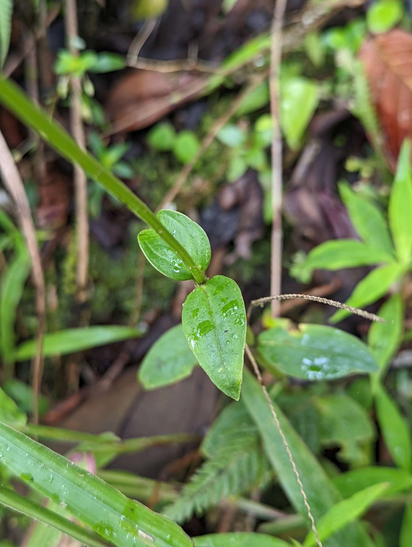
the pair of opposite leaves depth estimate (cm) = 16.8
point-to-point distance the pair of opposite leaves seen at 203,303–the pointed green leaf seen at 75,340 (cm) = 13.5
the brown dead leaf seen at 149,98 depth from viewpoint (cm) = 31.0
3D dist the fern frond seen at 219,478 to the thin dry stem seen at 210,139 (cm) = 16.7
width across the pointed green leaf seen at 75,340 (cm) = 1.1
